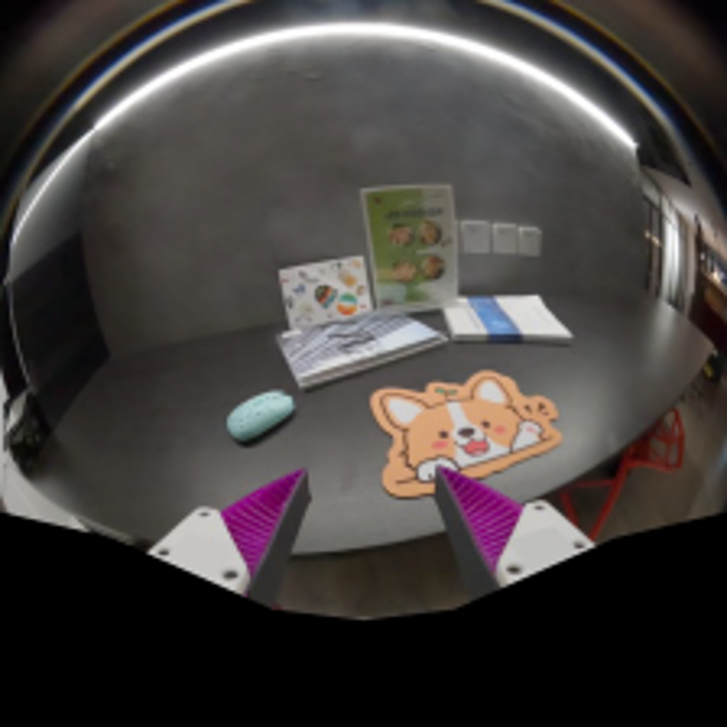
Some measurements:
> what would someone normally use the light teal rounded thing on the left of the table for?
moving a computer's cursor
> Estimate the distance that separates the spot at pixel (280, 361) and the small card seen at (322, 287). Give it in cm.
Estimated: 22.5 centimetres.
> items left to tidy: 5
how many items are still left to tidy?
there are 5 items left to tidy.
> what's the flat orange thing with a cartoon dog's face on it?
a mouse pad
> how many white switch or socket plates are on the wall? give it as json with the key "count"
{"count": 3}
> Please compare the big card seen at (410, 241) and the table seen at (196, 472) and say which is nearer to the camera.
Looks like the table.
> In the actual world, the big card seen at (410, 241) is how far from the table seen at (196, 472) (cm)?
approx 61.4 centimetres
